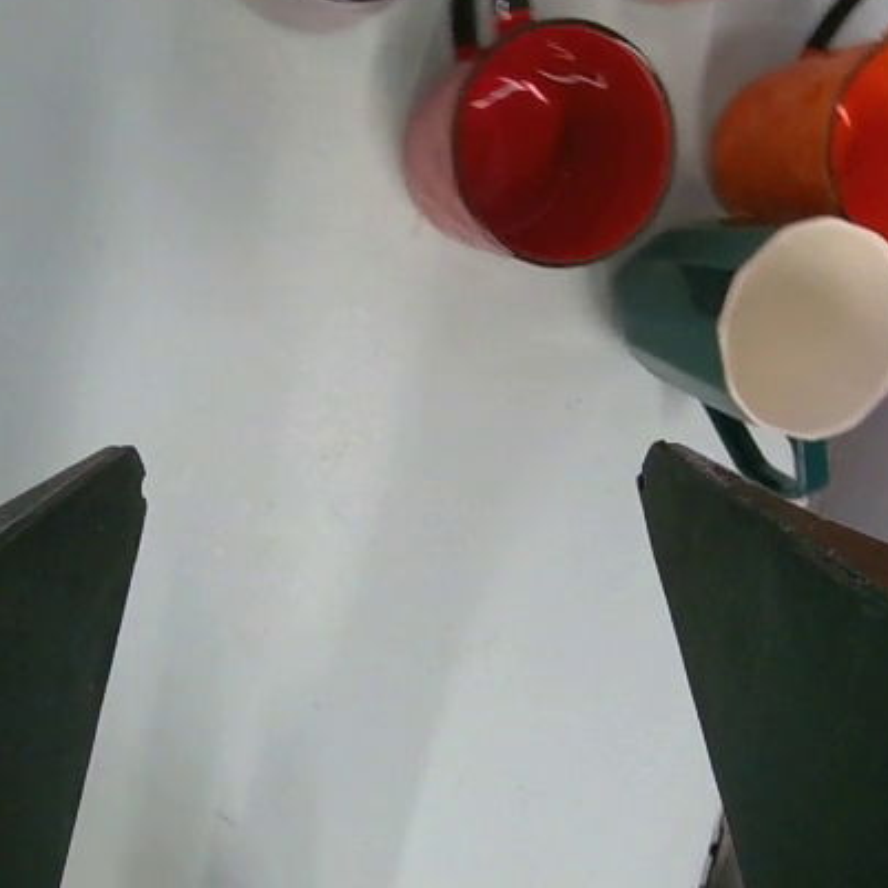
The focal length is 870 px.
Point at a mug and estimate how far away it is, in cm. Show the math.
Location: (782, 324)
Edge pixels: (695, 226), (867, 416)
Size in pixels = sqrt((867 - 695)**2 + (416 - 226)**2) = 256 px
Actual size ~ 10.0 cm
Depth = focal length * actual size / size in pixels = 870 * 10.0 / 256 = 34.0 cm
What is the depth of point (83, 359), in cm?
36.5
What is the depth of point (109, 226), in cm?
35.8
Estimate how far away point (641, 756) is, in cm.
47.3
